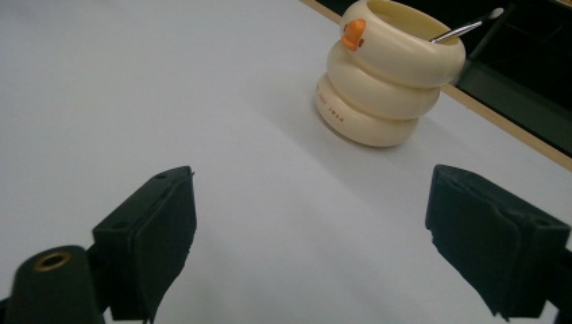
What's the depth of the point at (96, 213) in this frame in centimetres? 16.3 cm.
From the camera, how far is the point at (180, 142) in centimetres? 21.5 cm.
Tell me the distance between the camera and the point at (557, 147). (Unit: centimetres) 140.8 cm.
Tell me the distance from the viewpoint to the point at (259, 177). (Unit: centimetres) 21.3 cm.
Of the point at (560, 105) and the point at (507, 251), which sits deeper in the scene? The point at (560, 105).
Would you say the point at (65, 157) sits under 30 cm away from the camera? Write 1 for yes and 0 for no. 1
